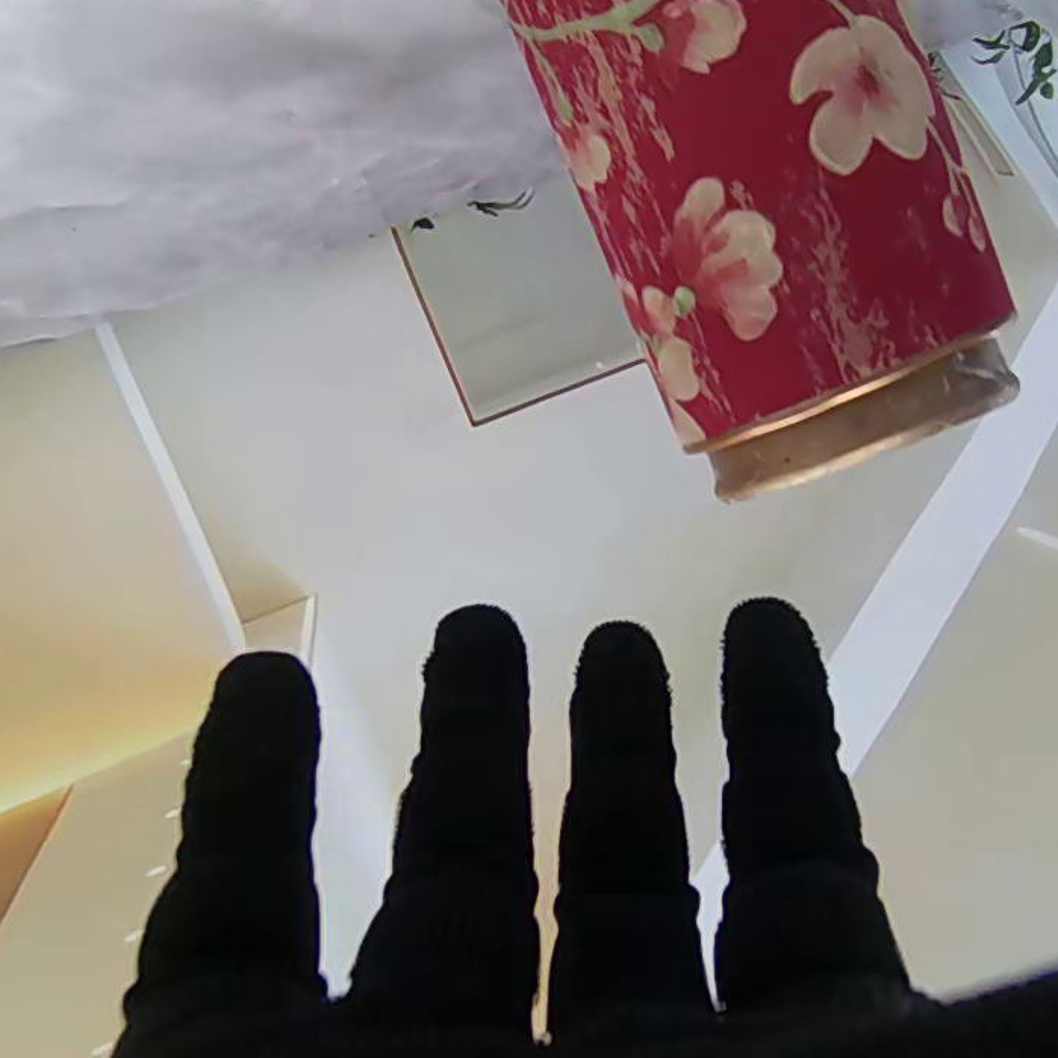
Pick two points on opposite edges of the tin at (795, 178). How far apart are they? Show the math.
True span ≈ 9.6 cm
Endpoints: (600, 248), (950, 124)
Span in the image = √((950 - 600)² + (248 - 124)²) = 371 px
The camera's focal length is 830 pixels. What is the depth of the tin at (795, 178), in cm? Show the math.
Distance from the camera = focal length · true span / span in the image = 830 · 9.6 / 371 = 21.5 cm
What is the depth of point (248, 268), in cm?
44.4
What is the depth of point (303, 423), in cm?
47.6
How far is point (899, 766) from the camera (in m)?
0.531
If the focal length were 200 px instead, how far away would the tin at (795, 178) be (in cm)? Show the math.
Distance from the camera = focal length · true span / span in the image = 200 · 9.6 / 371 = 5.2 cm
